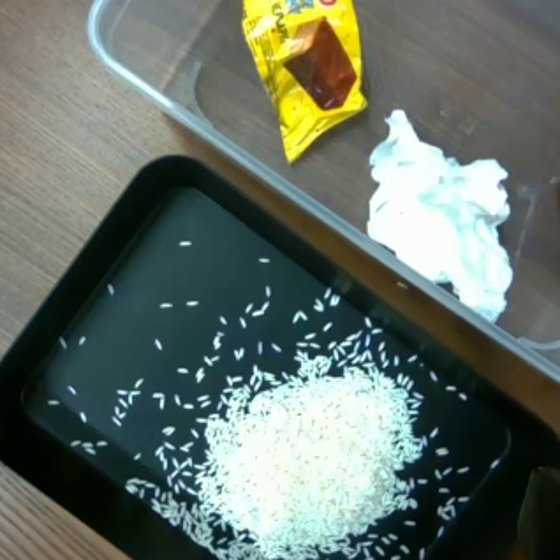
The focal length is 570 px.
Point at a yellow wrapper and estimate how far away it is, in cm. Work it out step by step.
Pixel: (287, 2)
Opposite edges: (258, 70), (360, 50)
Size in pixels = √((360 - 258)² + (70 - 50)²) = 104 px
Actual size ≈ 5.3 cm
Distance from the camera = focal length × actual size / size in pixels = 570 × 5.3 / 104 = 29.0 cm
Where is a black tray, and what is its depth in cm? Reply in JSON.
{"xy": [83, 353], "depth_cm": 33.4}
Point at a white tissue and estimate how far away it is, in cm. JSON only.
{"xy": [439, 199], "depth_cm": 29.6}
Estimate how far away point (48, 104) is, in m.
0.331
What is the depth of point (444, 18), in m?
0.325
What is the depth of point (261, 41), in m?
0.278
